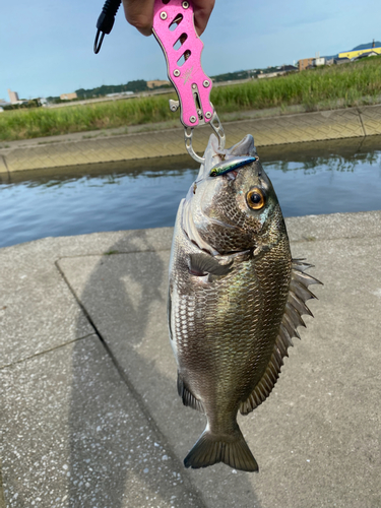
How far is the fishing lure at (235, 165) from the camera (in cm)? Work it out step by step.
Opposite edges: (210, 176), (257, 157)
Physical size ~ 4.4 cm
Apparent size = sqrt((257 - 210)**2 + (176 - 157)**2) = 51 px
Focal length ~ 370 px
Depth = focal length * physical size / apparent size = 370 * 4.4 / 51 = 31.9 cm
